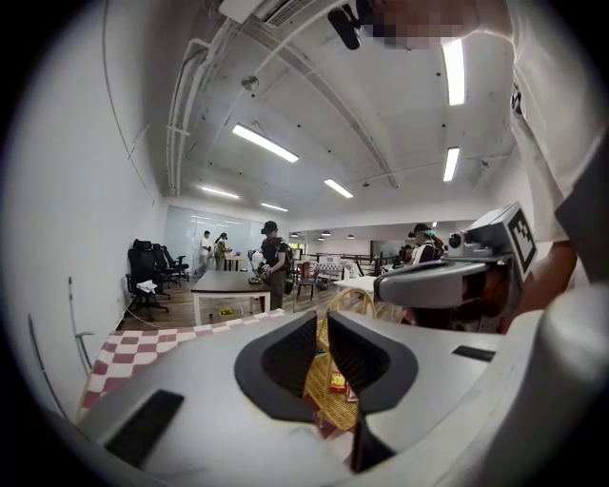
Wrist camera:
**Compared with pixel 247,243, is pixel 187,243 farther from the camera?
a) No b) Yes**
a)

**Please verify whether the lens is less than 800 cm from pixel 328,198.
a) No b) Yes**
b)

**pixel 235,196 further than 800 cm from cam
a) No b) Yes**
a)

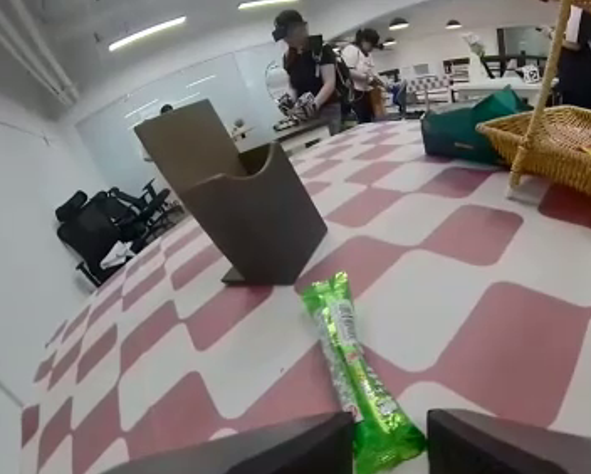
**Compared with the long green candy packet at 360,375, is the brown cardboard box at 234,199 farther from the camera?
a) No b) Yes**
b)

**Please verify whether the lens is less than 29 cm from pixel 559,226.
a) Yes b) No**
a)

**pixel 247,330 further than 10 cm from cam
a) No b) Yes**
b)

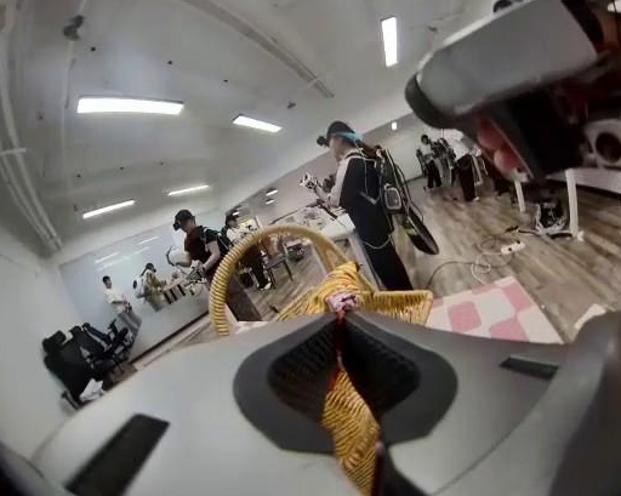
**Compared with pixel 172,147, is pixel 360,52 farther from the camera?
a) Yes b) No**
b)

**Please verify whether the lens is less than 400 cm from pixel 461,238.
a) Yes b) No**
a)

**pixel 369,83 further than 200 cm from cam
a) No b) Yes**
b)

